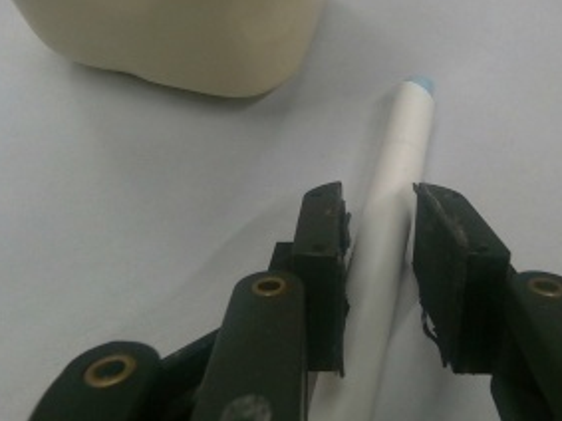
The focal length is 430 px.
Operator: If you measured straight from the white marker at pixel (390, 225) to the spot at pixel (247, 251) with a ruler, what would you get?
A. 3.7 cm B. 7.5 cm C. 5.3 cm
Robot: A. 3.7 cm
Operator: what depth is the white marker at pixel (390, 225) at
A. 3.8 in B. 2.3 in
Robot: A. 3.8 in
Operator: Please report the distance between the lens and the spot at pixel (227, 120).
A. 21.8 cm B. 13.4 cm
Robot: B. 13.4 cm
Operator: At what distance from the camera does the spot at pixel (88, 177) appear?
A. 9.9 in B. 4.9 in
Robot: B. 4.9 in
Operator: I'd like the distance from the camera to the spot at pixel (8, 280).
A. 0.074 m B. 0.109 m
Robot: B. 0.109 m
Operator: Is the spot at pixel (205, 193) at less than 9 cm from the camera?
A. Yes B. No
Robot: B. No
